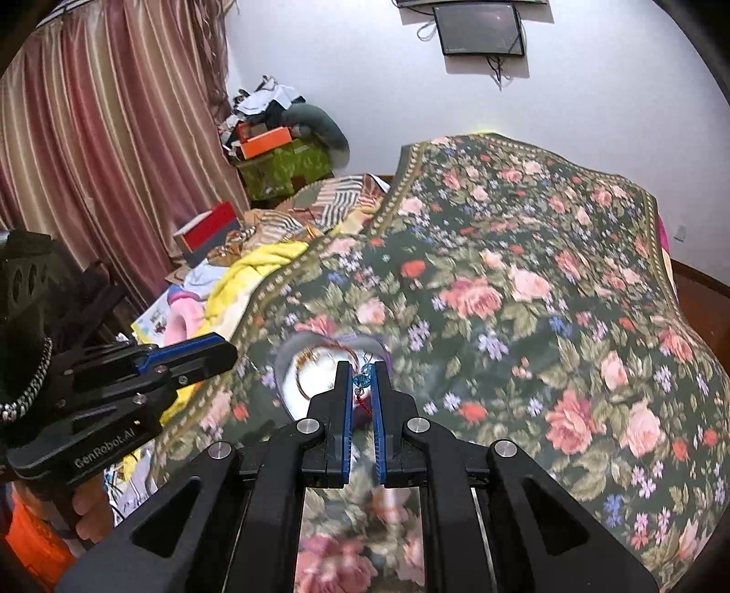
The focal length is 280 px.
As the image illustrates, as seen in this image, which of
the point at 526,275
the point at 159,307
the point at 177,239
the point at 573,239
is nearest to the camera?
the point at 526,275

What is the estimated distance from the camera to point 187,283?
2.526 feet

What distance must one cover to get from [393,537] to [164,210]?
183.2 centimetres

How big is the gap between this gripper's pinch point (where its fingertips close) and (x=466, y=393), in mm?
134

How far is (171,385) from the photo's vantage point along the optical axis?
112 mm

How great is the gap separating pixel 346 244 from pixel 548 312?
0.28 metres

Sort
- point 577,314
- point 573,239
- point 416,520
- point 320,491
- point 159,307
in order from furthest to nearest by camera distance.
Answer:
point 159,307
point 573,239
point 577,314
point 320,491
point 416,520

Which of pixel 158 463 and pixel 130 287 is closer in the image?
pixel 158 463

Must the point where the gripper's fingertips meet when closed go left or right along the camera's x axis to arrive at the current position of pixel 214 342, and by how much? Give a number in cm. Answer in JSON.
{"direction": "left", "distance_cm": 8.1}

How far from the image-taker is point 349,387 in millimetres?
104

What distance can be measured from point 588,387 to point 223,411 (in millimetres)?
352

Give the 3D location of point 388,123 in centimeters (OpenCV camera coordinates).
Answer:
(18.4, -100.3, 135.6)

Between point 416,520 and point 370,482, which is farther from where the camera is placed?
point 370,482

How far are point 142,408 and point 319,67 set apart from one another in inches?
72.81

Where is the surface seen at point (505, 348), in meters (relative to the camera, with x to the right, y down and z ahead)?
(0.129, 0.040, 0.217)

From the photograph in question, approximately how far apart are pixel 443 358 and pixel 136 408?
0.23m

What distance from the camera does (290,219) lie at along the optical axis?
92.6 centimetres

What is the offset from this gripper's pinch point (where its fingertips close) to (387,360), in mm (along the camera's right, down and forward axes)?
(24, 11, 95)

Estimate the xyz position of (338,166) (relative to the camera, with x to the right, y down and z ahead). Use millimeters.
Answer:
(-117, -899, 1726)

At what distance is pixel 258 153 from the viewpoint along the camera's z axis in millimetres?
1321

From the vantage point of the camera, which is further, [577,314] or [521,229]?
[521,229]

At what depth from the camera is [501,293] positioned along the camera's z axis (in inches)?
10.25

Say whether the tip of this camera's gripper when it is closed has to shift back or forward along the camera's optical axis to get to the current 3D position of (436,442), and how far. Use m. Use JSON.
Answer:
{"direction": "back", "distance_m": 0.058}

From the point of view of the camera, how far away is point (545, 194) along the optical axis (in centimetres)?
50.1

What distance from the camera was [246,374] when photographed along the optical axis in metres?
0.28

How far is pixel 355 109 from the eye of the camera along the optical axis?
4.498 ft

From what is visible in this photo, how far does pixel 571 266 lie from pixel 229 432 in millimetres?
475
